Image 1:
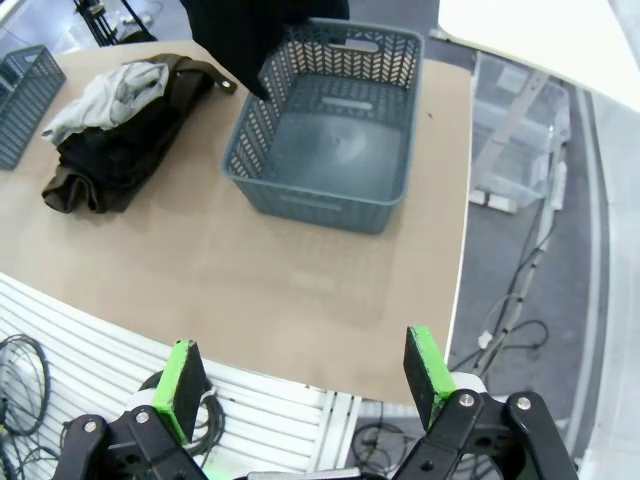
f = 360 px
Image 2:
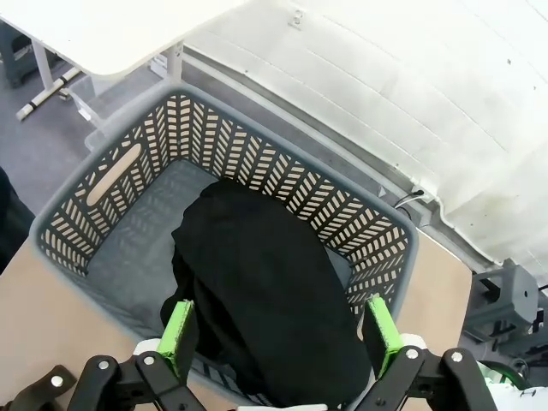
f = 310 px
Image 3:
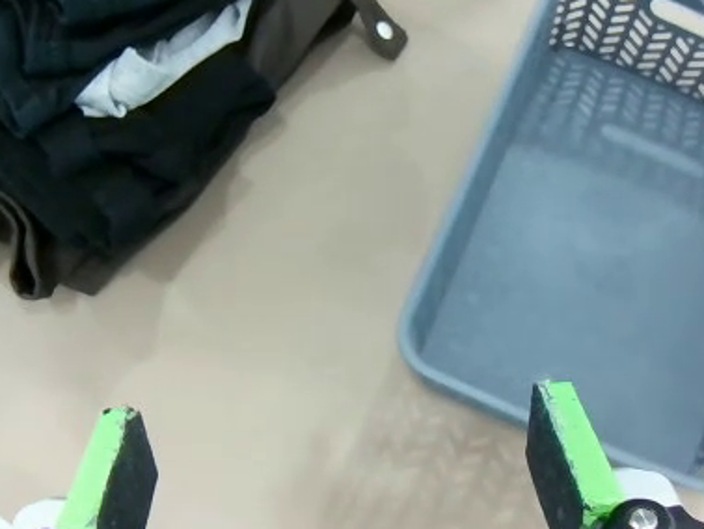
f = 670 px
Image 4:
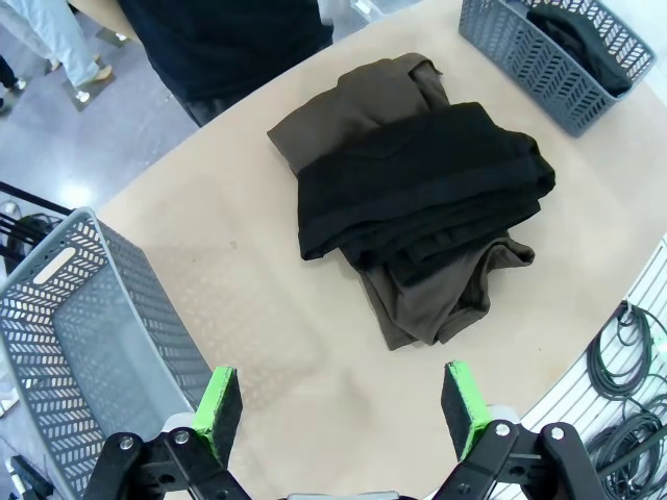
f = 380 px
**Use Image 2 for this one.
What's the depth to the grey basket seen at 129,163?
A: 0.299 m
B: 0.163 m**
A

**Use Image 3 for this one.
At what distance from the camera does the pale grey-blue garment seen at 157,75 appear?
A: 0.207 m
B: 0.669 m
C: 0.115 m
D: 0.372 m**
D

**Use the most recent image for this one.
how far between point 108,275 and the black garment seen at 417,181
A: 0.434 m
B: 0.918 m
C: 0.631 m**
A

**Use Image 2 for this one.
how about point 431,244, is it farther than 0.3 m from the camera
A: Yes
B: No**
A

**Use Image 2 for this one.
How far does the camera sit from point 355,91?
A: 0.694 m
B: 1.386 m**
B

